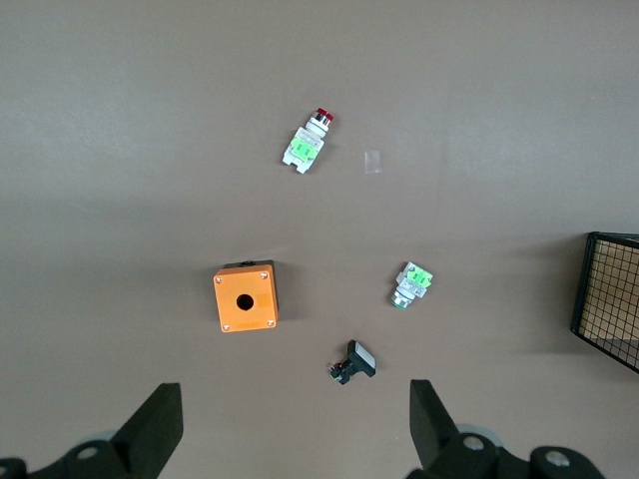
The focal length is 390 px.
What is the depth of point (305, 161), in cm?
50.1
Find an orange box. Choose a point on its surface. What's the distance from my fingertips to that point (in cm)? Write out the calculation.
Where the fingertips would meet: at (298, 390), depth ≈ 16.4 cm
Orange box: at (245, 288), depth ≈ 49.0 cm
Ahead = object depth − fingertip depth = 49.0 − 16.4 = 32.6 cm
Right of the fingertips ≈ -8.8 cm
Down from the fingertips ≈ -0.5 cm
Straight-line distance = √(ahead² + right² + down²) = √(32.6² + (-8.8)² + (-0.5)²) = 33.8 cm
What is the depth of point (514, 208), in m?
0.55
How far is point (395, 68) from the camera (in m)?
0.51
